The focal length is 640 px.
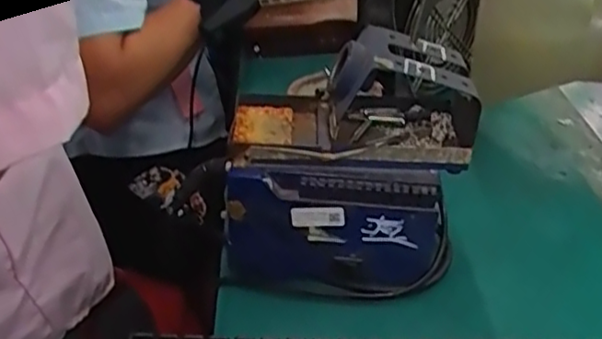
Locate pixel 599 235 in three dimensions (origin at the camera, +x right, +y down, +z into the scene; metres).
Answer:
(0.230, 0.051, 0.489)

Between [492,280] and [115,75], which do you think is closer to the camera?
[492,280]

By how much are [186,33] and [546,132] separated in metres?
0.381

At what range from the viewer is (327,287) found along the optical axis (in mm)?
445

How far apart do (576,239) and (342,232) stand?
7.65 inches

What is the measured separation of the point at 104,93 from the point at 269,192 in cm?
28.1

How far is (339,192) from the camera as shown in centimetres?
40.4

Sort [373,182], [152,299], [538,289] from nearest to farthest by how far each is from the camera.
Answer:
[373,182] < [538,289] < [152,299]

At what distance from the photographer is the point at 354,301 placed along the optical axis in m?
0.442

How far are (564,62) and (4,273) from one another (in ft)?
1.608

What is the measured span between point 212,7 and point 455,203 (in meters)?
0.313

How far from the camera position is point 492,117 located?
0.607 meters

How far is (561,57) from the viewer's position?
56.9 centimetres

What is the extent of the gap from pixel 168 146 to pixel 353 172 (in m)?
0.452

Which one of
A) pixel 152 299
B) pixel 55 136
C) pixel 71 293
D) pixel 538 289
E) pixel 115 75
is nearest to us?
pixel 55 136

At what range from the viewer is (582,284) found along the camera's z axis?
0.455m

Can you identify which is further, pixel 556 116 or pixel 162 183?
pixel 162 183

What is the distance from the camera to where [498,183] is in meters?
0.515

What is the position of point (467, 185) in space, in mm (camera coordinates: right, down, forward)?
(132, 13, 504)

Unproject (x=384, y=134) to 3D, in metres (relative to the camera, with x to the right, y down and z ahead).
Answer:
(0.058, -0.025, 0.442)

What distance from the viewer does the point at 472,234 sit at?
0.466 meters

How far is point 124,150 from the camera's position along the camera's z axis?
29.53 inches

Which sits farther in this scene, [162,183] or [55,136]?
[162,183]
